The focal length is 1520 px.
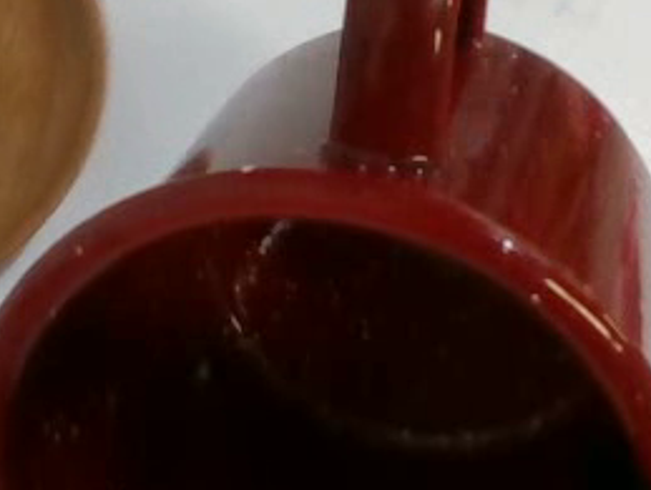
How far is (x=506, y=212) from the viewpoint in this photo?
168 millimetres

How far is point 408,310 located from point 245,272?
0.088ft

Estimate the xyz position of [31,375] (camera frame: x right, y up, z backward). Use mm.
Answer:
(-36, -16, -188)

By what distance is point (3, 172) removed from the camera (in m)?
0.32

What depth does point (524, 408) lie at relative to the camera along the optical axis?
24.6 centimetres

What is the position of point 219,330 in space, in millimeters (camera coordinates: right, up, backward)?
(-17, -14, -241)

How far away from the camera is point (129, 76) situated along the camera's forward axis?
35.6cm

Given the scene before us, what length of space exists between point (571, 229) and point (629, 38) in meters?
0.25

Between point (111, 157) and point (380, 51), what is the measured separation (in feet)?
0.60

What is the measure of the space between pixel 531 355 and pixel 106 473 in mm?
71

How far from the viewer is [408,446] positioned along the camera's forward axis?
0.817 feet

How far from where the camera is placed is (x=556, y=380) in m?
0.24

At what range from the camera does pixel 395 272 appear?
242 mm

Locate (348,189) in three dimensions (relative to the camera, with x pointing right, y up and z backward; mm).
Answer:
(2, 6, -161)

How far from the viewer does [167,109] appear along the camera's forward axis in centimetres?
35.5

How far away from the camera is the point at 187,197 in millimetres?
167
